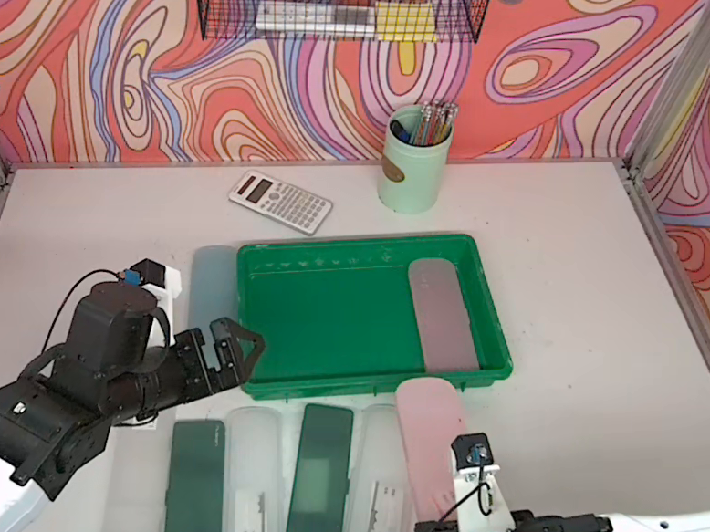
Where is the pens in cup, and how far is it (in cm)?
(432, 126), 107.1 cm
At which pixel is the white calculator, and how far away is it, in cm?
(279, 202), 115.8 cm
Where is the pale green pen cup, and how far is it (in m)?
(412, 176), 1.098 m
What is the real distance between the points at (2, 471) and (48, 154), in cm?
87.7
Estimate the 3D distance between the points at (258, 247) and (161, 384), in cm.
44.5
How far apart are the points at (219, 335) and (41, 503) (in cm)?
22.1
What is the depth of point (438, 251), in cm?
106.0
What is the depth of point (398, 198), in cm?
117.3
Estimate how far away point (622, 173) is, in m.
1.246
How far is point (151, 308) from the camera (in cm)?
56.2
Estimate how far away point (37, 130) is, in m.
1.213
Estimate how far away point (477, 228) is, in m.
1.149
